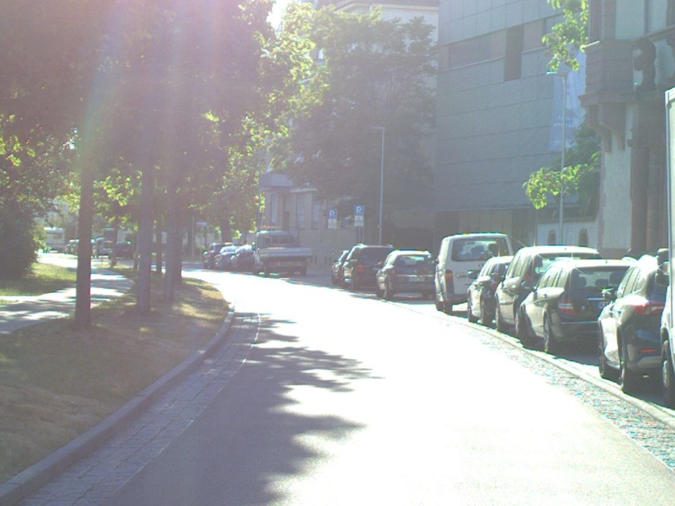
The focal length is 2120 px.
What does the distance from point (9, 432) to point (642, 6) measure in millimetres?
39951

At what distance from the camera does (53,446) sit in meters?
15.4

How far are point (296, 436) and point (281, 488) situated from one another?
3.51 m

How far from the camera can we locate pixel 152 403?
19604 millimetres

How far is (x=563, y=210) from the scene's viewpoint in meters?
75.0

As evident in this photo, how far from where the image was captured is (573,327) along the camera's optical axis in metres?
32.1

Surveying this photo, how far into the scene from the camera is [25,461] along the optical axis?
562 inches

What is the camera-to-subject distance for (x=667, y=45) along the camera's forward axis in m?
50.8

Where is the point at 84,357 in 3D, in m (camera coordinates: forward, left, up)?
(25.15, 2.98, -1.22)

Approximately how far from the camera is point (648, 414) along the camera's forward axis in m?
20.6

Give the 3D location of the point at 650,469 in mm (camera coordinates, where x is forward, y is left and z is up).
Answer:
(15234, -2255, -1556)

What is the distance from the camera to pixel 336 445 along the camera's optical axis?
54.0ft

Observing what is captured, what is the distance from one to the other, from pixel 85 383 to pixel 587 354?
1227 centimetres

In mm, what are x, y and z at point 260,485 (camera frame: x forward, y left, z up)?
(13837, 501, -1510)

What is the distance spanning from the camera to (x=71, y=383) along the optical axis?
819 inches
